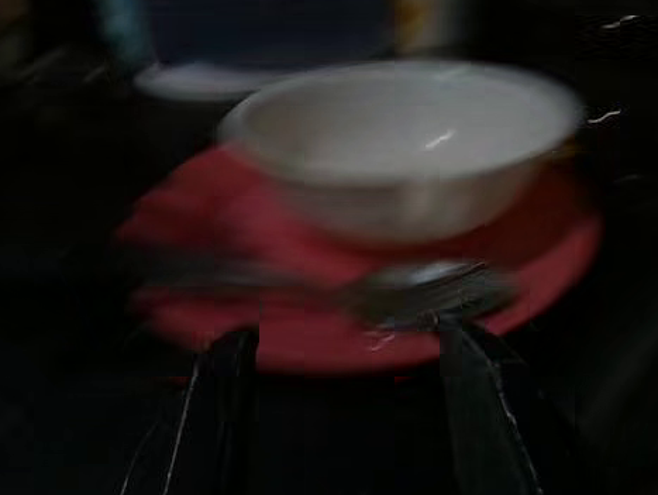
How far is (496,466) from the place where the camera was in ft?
0.250

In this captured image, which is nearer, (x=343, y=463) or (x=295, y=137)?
(x=343, y=463)

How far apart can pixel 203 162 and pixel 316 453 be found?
19.6cm

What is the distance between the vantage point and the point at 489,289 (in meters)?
0.214

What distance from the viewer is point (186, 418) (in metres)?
0.075

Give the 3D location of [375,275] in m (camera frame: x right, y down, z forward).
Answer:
(0.019, 0.011, 0.231)

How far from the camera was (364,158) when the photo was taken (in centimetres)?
31.5

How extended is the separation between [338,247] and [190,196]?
9.0cm

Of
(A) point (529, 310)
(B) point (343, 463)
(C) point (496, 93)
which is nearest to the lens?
(B) point (343, 463)

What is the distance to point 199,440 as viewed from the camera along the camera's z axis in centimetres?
7.1

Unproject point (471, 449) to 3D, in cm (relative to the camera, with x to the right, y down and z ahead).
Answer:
(2.2, 3.0, 8.7)

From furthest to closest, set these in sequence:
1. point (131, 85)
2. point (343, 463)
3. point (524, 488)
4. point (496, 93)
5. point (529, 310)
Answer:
point (131, 85) > point (496, 93) > point (529, 310) > point (343, 463) > point (524, 488)

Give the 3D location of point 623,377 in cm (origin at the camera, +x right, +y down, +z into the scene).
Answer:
(10.7, 4.7, 21.2)

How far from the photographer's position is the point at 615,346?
21.8cm

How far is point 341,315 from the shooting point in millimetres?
214

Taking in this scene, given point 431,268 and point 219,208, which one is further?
point 219,208

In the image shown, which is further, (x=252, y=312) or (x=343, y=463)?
(x=252, y=312)

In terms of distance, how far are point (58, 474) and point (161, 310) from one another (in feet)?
0.222

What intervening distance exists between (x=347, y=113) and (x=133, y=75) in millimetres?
318

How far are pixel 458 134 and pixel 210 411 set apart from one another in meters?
0.254

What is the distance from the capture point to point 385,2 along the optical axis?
47.5 cm

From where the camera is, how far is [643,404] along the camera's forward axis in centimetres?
20.9
